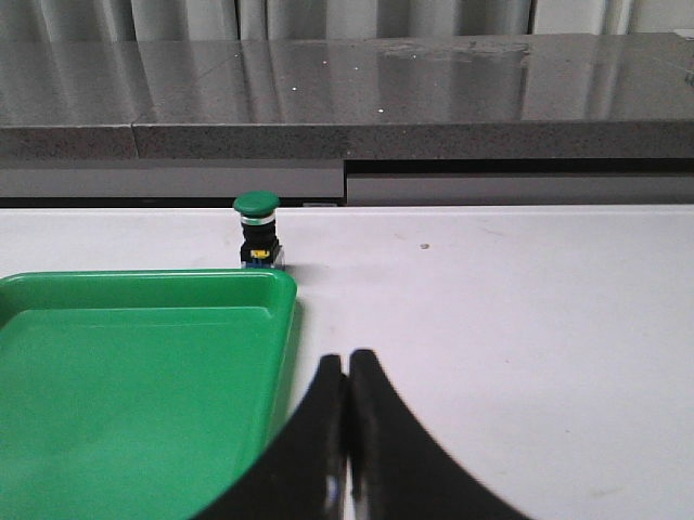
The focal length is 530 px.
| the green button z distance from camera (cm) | 43.7 |
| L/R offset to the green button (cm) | left 7.9 |
